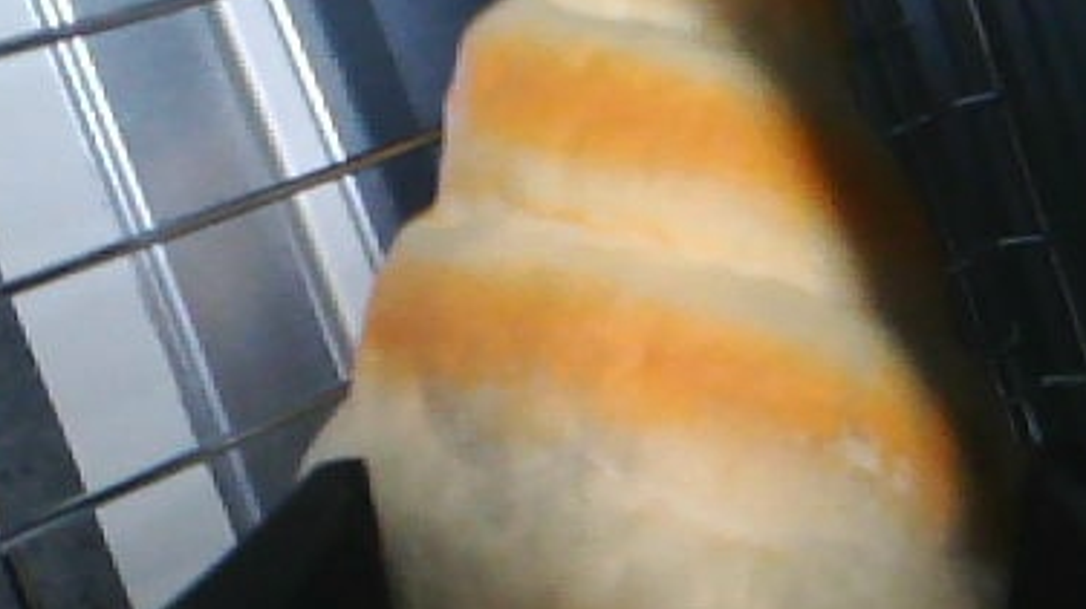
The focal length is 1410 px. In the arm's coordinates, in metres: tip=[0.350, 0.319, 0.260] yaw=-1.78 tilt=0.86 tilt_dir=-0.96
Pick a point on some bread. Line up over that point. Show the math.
Bread: pixel (654, 379)
Going straight down, the gripper lands at: (727, 558)
Gap right in the image ≈ -0.016 m
Gap up in the image ≈ 0.013 m
Image right, in the arm's axes = (cos(yaw), sin(yaw)) = (cos(-1.78), sin(-1.78)) = (-0.208, -0.978)
Image up, in the arm's axes = (-sin(yaw), cos(yaw)) = (0.978, -0.208)
Move = gap right × image right + gap up × image up = -0.016 × (-0.208, -0.978) + 0.013 × (0.978, -0.208) = (0.016, 0.013) m
Goal = tip + move = (0.350, 0.319) + (0.016, 0.013) = (0.366, 0.332) m
Distance to move = √(0.016² + 0.013²) = 0.021 m
Lined up to begin with (within 0.02 m)? 0.021 ≥ 0.02, so no
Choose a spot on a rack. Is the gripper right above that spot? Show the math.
Rack: pixel (163, 4)
Going straight down, the gripper lands at: (727, 558)
Gap right in the image ≈ -0.019 m
Gap up in the image ≈ 0.076 m
Image right, in the arm's axes = (cos(yaw), sin(yaw)) = (cos(-1.78), sin(-1.78)) = (-0.208, -0.978)
Image up, in the arm's axes = (-sin(yaw), cos(yaw)) = (0.978, -0.208)
Move = gap right × image right + gap up × image up = -0.019 × (-0.208, -0.978) + 0.076 × (0.978, -0.208) = (0.078, 0.003) m
Goal = tip + move = (0.350, 0.319) + (0.078, 0.003) = (0.428, 0.322) m
Distance to move = √(0.078² + 0.003²) = 0.078 m
Lined up (within 0.02 m)? 0.078 ≥ 0.02, so no
